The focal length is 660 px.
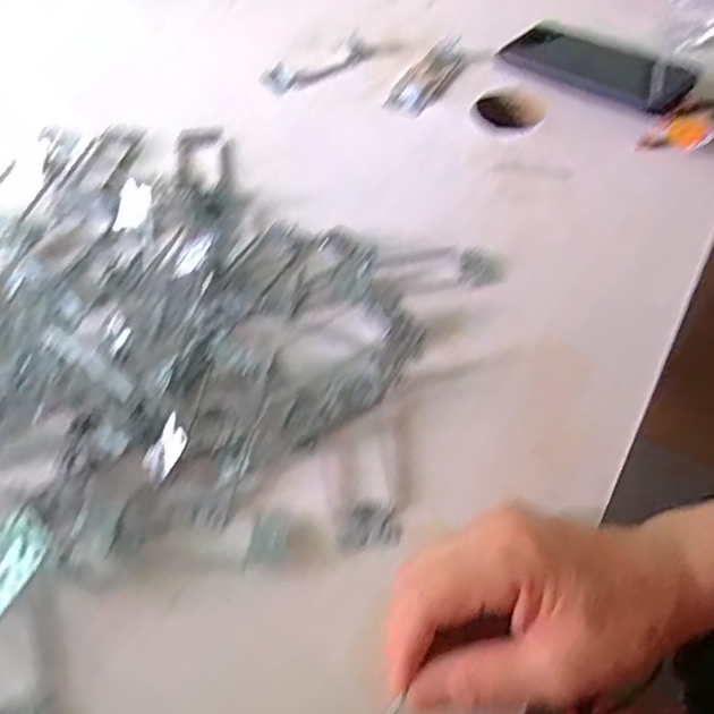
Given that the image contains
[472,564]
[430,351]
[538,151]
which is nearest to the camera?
[472,564]

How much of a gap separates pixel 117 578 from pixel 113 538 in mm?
21

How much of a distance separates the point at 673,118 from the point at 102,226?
0.46 meters

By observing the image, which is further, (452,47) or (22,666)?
(452,47)

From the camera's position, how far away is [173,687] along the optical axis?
0.30 m

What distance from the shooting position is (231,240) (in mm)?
490

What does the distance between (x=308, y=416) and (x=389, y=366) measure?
0.194 feet

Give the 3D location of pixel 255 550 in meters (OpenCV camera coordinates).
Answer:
(-0.053, 0.101, 0.345)

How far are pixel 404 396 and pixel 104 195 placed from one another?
274 millimetres

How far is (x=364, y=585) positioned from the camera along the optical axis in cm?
33.9

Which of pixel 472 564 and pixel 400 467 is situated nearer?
pixel 472 564

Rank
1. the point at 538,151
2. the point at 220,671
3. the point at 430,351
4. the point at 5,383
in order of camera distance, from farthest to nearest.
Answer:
the point at 538,151, the point at 430,351, the point at 5,383, the point at 220,671

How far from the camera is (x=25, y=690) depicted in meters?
0.31

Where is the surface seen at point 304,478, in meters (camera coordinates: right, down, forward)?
(-0.029, 0.068, 0.366)

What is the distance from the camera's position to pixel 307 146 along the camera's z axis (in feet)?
1.86

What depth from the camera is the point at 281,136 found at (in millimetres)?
576

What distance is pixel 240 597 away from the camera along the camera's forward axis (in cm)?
33.1

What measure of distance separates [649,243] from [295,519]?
1.185 feet

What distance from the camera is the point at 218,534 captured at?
0.35 m

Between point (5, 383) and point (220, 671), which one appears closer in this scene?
point (220, 671)

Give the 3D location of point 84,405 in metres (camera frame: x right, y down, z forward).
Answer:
(-0.150, 0.027, 0.364)

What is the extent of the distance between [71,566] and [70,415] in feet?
0.27

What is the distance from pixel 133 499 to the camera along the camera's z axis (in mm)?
361
